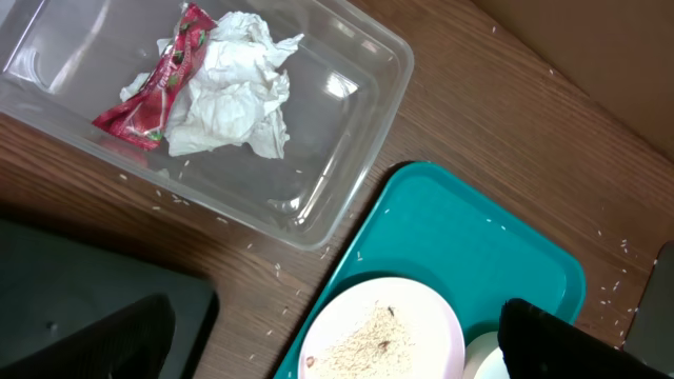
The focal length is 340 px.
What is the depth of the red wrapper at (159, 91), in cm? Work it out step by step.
Actual size ≈ 12.9 cm
Endpoints: (121, 139), (215, 24)
Size in the image = sqrt((215 - 121)^2 + (139 - 24)^2) = 149 px
Depth = focal length * actual size / size in the image = 340 * 12.9 / 149 = 29.4 cm
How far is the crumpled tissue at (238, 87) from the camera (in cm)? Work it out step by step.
Actual size ≈ 8.6 cm
Endpoints: (189, 81), (288, 95)
Size in the image = sqrt((288 - 189)^2 + (95 - 81)^2) = 100 px
Depth = focal length * actual size / size in the image = 340 * 8.6 / 100 = 29.2 cm
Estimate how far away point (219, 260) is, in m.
0.344
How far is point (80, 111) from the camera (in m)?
0.310
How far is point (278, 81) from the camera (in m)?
0.316
